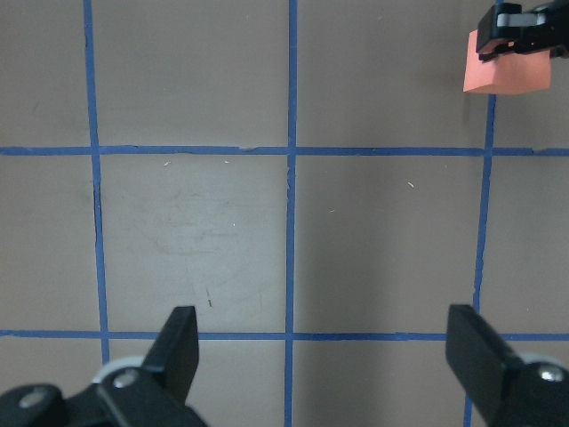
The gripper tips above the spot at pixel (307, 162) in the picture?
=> no
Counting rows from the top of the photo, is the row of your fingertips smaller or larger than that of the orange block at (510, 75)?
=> larger
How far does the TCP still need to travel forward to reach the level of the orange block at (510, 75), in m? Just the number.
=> 0.267
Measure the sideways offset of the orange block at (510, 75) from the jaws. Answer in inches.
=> 7.5 to the right
